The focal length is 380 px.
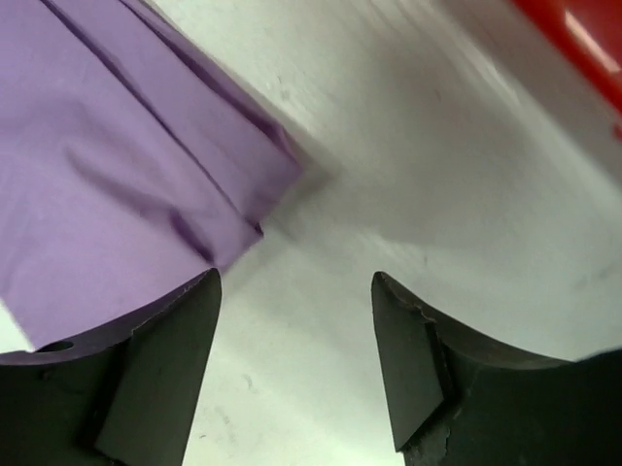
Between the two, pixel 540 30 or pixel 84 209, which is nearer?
pixel 540 30

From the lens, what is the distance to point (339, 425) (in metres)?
0.234

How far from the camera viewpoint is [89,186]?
20.0 cm

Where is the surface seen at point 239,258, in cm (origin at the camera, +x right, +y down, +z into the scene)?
(-3.7, 1.0, 19.5)

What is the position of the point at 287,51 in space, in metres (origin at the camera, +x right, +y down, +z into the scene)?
(-0.009, -0.071, 0.143)

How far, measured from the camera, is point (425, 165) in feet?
0.488

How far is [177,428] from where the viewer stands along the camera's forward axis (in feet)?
0.341

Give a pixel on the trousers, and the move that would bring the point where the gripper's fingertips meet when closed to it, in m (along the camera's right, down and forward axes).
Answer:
(118, 146), offset (-0.087, -0.062, 0.034)

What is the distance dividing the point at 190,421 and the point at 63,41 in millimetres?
168

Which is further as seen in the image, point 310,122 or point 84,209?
point 84,209

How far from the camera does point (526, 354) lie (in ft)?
0.238

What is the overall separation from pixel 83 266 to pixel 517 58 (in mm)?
245

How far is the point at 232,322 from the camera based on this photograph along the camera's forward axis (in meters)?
0.217

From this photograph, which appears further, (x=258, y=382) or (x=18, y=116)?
(x=258, y=382)

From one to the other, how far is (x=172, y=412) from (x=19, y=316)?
248 mm

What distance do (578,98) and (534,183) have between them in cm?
3.1

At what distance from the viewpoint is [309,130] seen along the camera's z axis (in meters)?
0.155

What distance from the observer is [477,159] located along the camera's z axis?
0.143 metres
